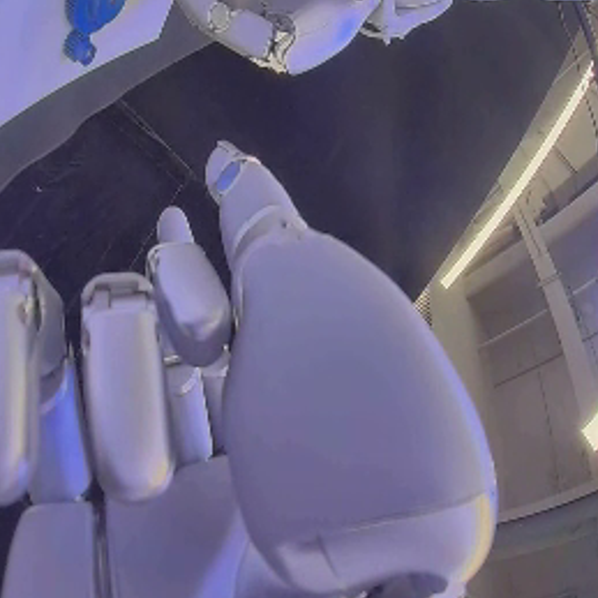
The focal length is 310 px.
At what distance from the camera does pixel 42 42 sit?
0.475 feet

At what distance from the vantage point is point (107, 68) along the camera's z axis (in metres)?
0.26

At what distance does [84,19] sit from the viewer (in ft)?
0.51

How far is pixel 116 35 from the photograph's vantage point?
23.3 centimetres

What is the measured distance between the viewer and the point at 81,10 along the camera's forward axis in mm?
148
